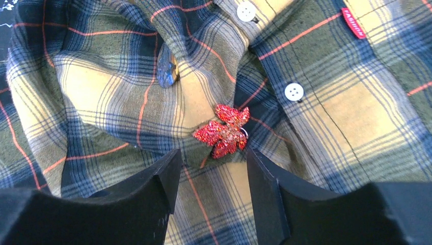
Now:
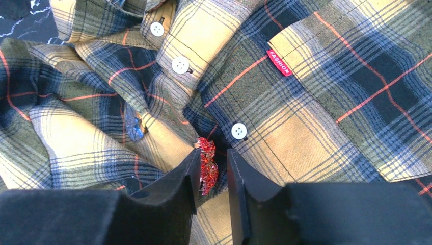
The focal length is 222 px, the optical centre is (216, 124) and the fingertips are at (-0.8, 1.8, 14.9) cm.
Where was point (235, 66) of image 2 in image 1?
[303, 20]
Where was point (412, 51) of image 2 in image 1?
out of view
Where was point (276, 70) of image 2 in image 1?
[348, 31]
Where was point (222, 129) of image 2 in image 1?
[273, 88]
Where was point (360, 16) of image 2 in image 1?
out of view
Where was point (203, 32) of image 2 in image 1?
out of view
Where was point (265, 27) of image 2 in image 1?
out of view
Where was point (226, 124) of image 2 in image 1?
[279, 83]
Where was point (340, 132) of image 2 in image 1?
[409, 106]
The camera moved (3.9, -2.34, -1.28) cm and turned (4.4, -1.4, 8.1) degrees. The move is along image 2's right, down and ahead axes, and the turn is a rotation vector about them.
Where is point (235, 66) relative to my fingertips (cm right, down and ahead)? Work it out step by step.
Match in image 1: (303, 20)
Lens distortion: small
Corrected for the turn = (303, 20) rotated by (-4.4, 1.4, -8.1) degrees = (292, 28)
Parallax in x = 292 - 235 = 57 px
Pixels from centre = 292 - 216 = 76 px
Depth = (focal length * move right - pixels from centre * move ahead) / parallax = (222 * 3.9 - 76 * (-1.28)) / 57 = (865.8 - (-97.28)) / 57 = 963.08 / 57 = 16.9 cm
Right of the camera = (x - centre x) * depth / focal length = (235 - 216) * 16.9 / 222 = 1.4 cm
Down from the camera = (y - centre y) * depth / focal length = (66 - 124) * 16.9 / 222 = -4.4 cm
From the fingertips = (right, down, depth) - fingertips = (1.4, -4.4, 16.9) - (-0.8, 1.8, 14.9) = (2.2, -6.2, 2.0) cm
Is that point where the fingertips would close? no
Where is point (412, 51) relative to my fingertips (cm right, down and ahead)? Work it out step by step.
Match in image 1: out of view, so can't triangulate
Estimated depth: about 14.8 cm
Right of the camera: about 13.3 cm
Down from the camera: about -4.9 cm
From the fingertips = (right, down, depth) - fingertips = (13.3, -4.9, 14.8) - (-0.8, 1.8, 14.9) = (14.1, -6.7, -0.1) cm
Is that point where the fingertips would close? no
